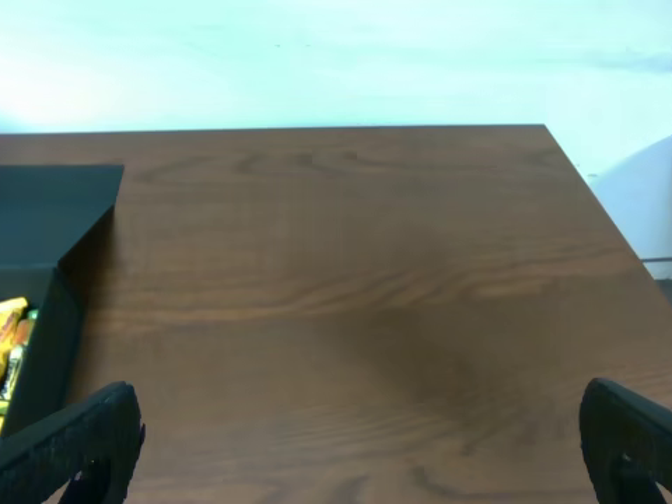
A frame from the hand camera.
Input: Compute the depth of point x=384, y=135 in camera coordinates. [meters] Answer in a sentence.
Output: It's about 0.753 metres away.
Input: What depth would a depth sensor at the camera report for point x=452, y=255, in meters? Tell me briefly.
Output: About 0.606 metres from the camera.
Input: So which is further, point x=150, y=441 or point x=272, y=137? Answer in a sentence.
Output: Point x=272, y=137 sits farther back.
Input: is point x=303, y=483 further away than 0.17 metres from cam
Write 1 for yes and 0 for no.
Output: 1
Input: Point x=86, y=175 is how far from the camera, in meters? Tell me briefly.
Output: Depth: 0.637 metres.
Input: Under 0.2 metres from the camera, point x=497, y=382? Write 1 for yes and 0 for no.
Output: 0
Input: Between point x=452, y=255 and point x=303, y=483, how far is it, in meters? Tell me briefly.
Output: Around 0.337 metres, point to point.
